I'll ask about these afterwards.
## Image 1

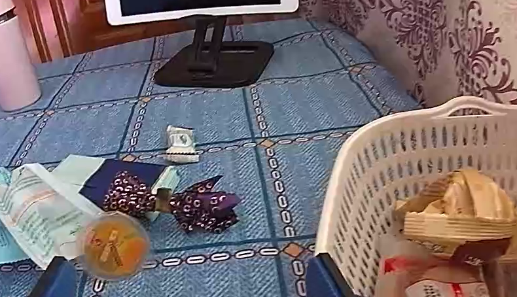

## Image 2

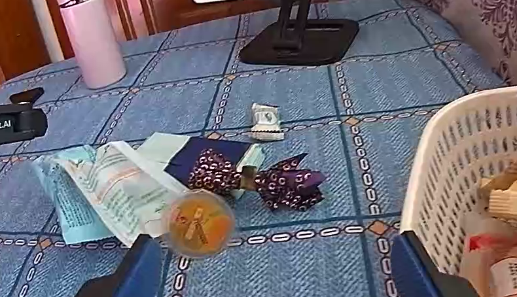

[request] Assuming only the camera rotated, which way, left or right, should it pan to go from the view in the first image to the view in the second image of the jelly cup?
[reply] left
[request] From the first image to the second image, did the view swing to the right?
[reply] no
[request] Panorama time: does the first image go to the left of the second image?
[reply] no
